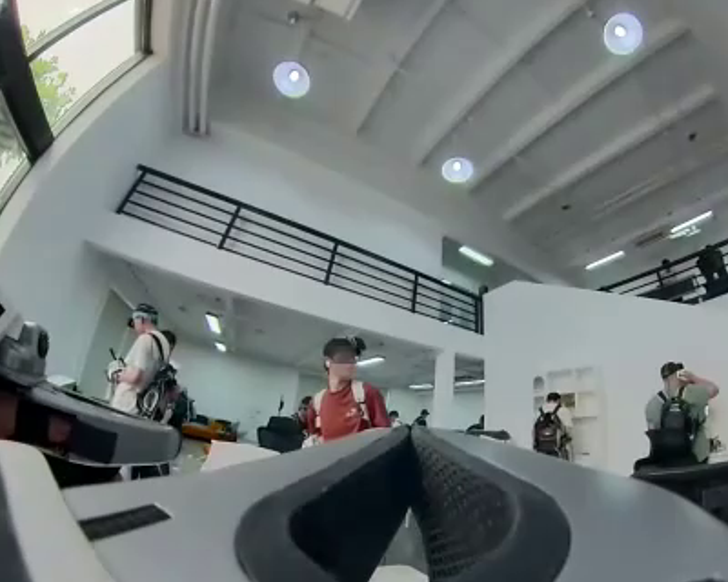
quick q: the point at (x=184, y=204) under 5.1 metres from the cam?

Yes.

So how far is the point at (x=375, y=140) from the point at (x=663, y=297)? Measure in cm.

587.1

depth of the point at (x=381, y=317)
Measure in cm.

382.9

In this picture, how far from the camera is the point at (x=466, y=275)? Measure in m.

6.738

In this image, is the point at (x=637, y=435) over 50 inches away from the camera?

Yes.

